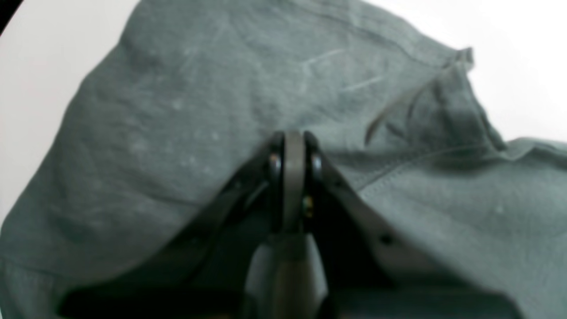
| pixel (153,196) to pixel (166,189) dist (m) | 0.008 |
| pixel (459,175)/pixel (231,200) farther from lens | pixel (459,175) |
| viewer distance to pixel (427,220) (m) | 0.126 |
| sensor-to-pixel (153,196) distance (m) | 0.128 |
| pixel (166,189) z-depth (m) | 0.128 |
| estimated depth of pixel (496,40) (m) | 0.135 |
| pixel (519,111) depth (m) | 0.129 |
